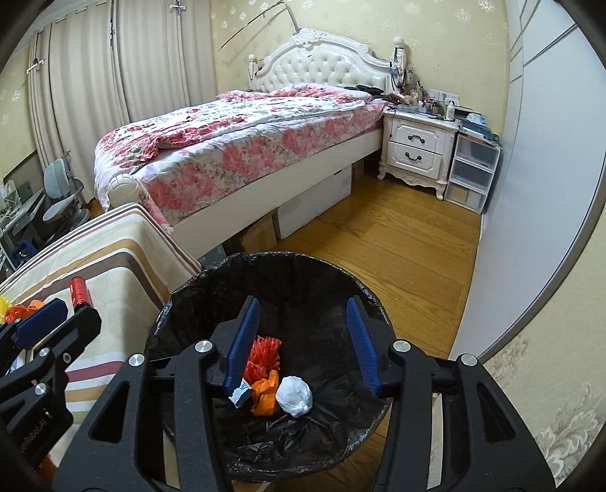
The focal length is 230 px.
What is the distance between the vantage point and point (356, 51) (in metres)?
1.484

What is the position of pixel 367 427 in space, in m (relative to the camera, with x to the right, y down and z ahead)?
(0.053, 0.151, 0.144)

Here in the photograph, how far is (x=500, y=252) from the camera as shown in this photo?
596 millimetres

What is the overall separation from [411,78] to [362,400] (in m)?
2.092

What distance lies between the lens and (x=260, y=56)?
2.155m

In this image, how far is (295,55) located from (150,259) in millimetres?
2514

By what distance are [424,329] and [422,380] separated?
884 mm

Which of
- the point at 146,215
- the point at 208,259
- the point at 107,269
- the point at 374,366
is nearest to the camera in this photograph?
the point at 374,366

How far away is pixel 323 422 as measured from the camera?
0.202m

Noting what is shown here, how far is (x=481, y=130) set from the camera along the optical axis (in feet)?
3.400

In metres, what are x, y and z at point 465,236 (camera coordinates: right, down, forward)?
(0.974, -0.048, 1.168)

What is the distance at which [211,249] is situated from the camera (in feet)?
2.740

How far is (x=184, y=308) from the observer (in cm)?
26.8

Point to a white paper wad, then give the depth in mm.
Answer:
(294, 396), 252 mm

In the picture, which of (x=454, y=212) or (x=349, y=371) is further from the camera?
(x=454, y=212)

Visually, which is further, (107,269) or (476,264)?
(476,264)

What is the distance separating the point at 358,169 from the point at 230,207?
1132mm

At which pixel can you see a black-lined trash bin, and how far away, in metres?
[265,288], 0.329 metres

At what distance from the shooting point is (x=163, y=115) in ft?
5.329
